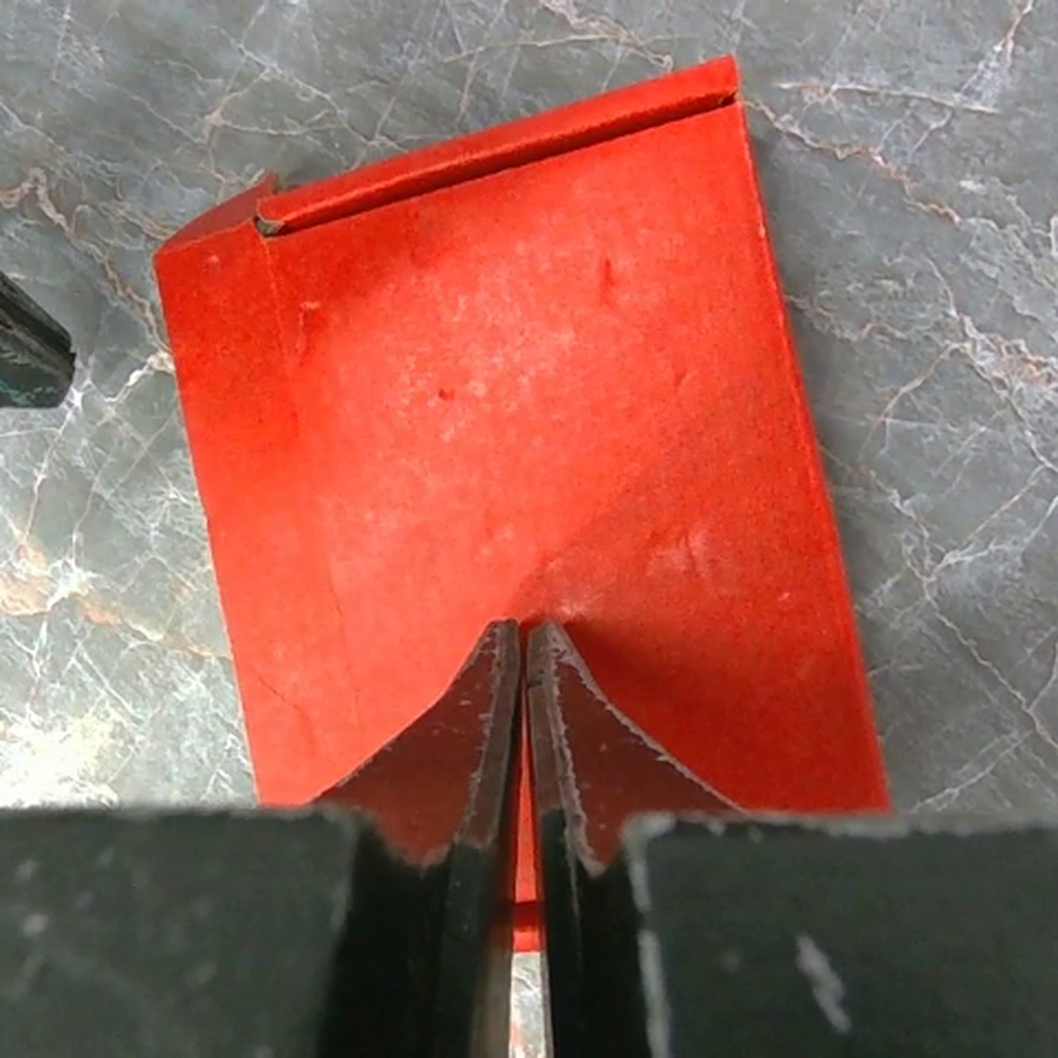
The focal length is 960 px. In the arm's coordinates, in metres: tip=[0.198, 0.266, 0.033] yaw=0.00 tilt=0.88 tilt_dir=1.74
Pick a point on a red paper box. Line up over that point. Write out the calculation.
Red paper box: pixel (501, 439)
Going straight down, the gripper lands at: (555, 619)
Error right in the picture ≈ -0.004 m
Error up in the picture ≈ 0.031 m
Picture right, in the arm's axes = (cos(yaw), sin(yaw)) = (cos(0.00), sin(0.00)) = (1.000, 0.000)
Picture up, in the arm's axes = (-sin(yaw), cos(yaw)) = (0.000, 1.000)
Move = error right * picture right + error up * picture up = -0.004 * (1.000, 0.000) + 0.031 * (0.000, 1.000) = (-0.004, 0.031) m
Target = tip + move = (0.198, 0.266) + (-0.004, 0.031) = (0.194, 0.297) m
Length of the move = sqrt((-0.004)^2 + 0.031^2) = 0.031 m
Lined up to begin with (within 0.02 m)? 0.031 >= 0.02, so no
